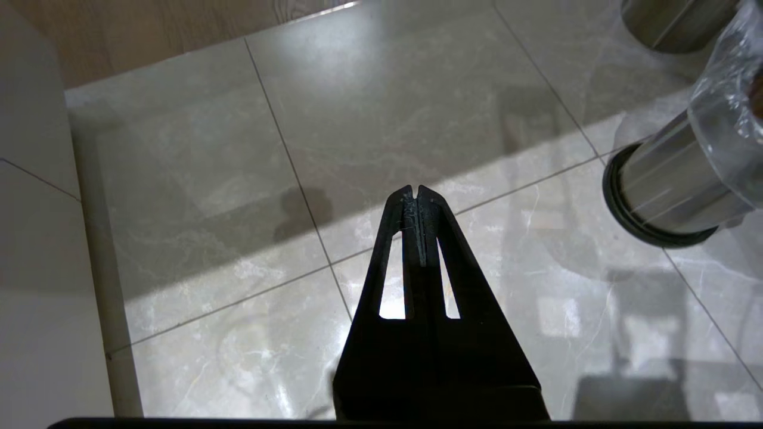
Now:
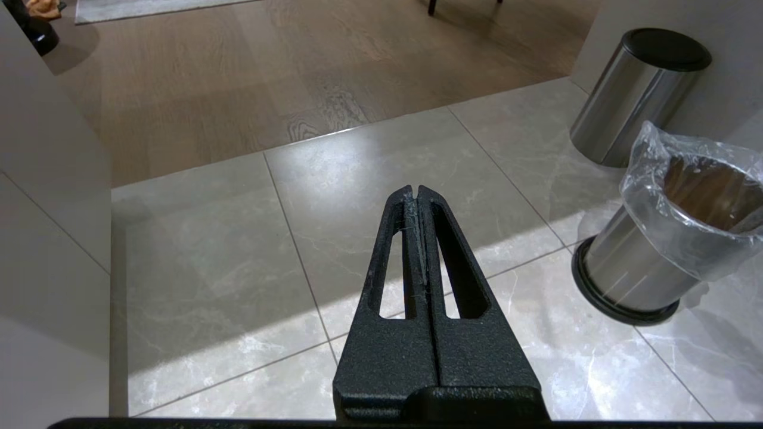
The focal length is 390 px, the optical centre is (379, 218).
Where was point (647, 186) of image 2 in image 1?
[729, 95]
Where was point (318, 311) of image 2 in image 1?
[318, 232]
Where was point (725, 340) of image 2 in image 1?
[761, 263]
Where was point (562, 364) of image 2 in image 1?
[579, 290]
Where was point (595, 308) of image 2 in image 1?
[623, 228]
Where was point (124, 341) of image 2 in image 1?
[114, 267]
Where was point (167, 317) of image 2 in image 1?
[155, 241]
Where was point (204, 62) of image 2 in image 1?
out of view
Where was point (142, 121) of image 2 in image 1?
out of view
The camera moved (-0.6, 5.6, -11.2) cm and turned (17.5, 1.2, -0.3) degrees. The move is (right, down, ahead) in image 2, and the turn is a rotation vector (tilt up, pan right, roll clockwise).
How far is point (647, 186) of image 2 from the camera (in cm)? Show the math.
In image 1: (729, 95)
Lens distortion: small
Corrected for the turn = (729, 95) rotated by (-17.5, -1.2, 0.3) degrees = (700, 221)
Parallax in x = 700 − 647 = 53 px
Pixels from centre = 700 − 379 = 321 px
Depth = (focal length × move right − pixels from centre × move ahead) ÷ parallax = (390 × (-0.6) − 321 × (-11.2)) ÷ 53 = (-234 − (-3595.2)) ÷ 53 = 3361.2 ÷ 53 = 63.4 cm
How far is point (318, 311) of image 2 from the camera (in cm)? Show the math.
In image 1: (318, 232)
Lens distortion: small
Corrected for the turn = (318, 232) rotated by (-17.5, -1.2, 0.3) degrees = (305, 356)
Parallax in y = 356 − 311 = 45 px
Pixels from centre = 356 − 218 = 138 px
Depth = (focal length × move down − pixels from centre × move ahead) ÷ parallax = (390 × 5.6 − 138 × (-11.2)) ÷ 45 = (2184 − (-1545.6)) ÷ 45 = 3729.6 ÷ 45 = 82.9 cm
